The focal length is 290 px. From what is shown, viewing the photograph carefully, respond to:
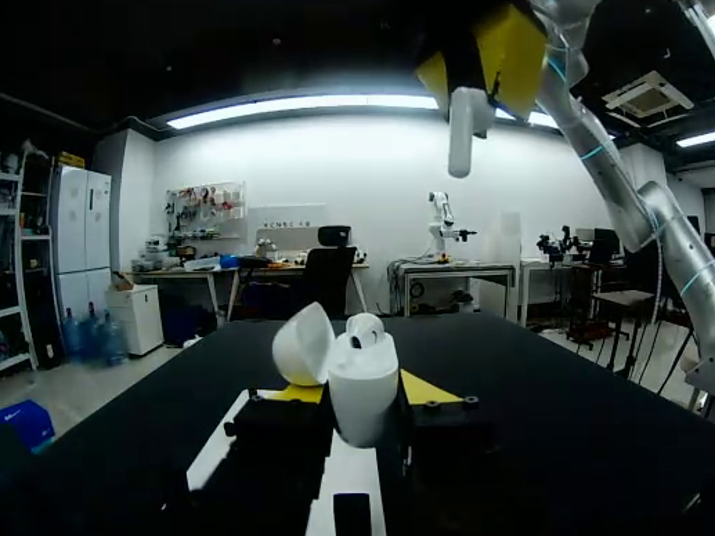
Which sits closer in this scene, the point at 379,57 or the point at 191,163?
the point at 379,57

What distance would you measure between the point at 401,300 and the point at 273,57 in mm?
2911

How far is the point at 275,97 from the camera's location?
2.580 m

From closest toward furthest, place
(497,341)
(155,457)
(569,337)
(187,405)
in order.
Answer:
(155,457) < (187,405) < (497,341) < (569,337)

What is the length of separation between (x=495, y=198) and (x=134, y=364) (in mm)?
4090

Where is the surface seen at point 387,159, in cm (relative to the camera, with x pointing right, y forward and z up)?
(33.2, 308.2, 120.8)

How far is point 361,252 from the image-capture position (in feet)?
9.633

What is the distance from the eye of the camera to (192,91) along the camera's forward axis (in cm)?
264.3

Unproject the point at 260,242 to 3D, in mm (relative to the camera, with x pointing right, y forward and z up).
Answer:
(-1051, 3040, 274)

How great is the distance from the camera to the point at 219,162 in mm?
3105

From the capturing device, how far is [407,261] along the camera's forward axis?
106.72 inches

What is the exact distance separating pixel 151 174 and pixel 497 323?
4.246m

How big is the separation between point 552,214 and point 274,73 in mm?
3756

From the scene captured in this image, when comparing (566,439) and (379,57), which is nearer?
(566,439)

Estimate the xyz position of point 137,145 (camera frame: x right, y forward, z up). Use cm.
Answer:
(-287.1, 273.3, 156.0)

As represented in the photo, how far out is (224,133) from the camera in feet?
10.185

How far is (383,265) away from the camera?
10.163ft

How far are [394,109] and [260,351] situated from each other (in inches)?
131.55

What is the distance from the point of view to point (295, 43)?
7.827 ft

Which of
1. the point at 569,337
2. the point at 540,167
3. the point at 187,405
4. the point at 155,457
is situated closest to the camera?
the point at 155,457

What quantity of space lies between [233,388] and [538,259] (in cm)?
327.0

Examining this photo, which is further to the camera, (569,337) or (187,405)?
(569,337)

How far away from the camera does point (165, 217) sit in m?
3.127
